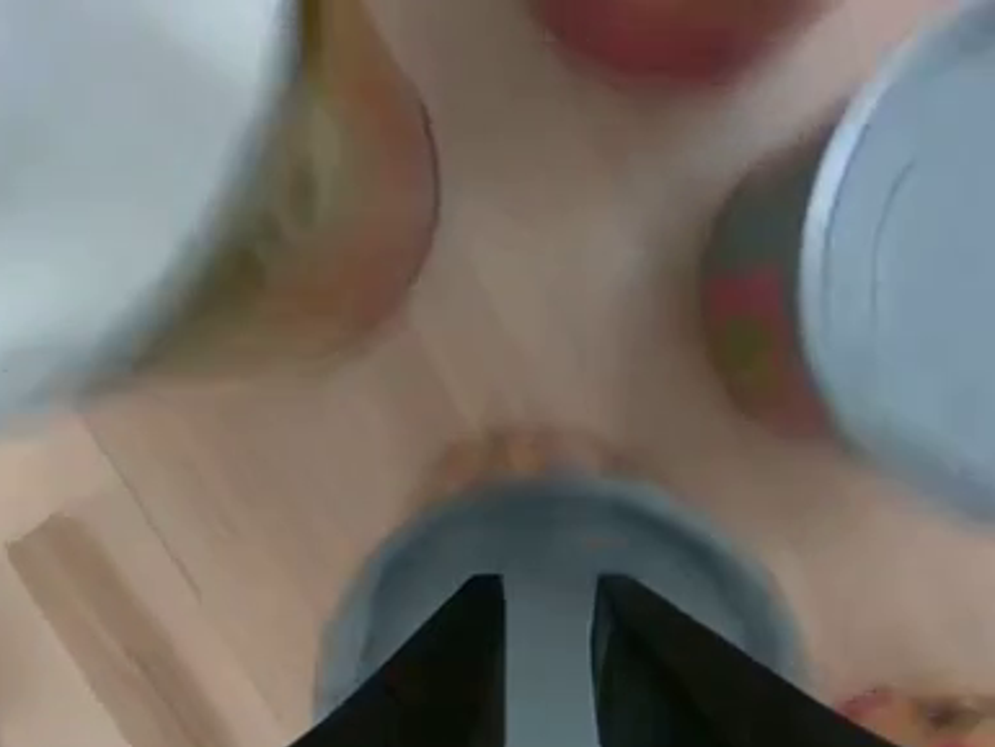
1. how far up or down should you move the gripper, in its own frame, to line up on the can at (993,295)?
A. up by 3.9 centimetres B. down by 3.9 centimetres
A
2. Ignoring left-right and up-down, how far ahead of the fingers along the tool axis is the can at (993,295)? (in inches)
0.4 inches
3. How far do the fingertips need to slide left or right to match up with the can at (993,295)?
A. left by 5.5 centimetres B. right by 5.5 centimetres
B
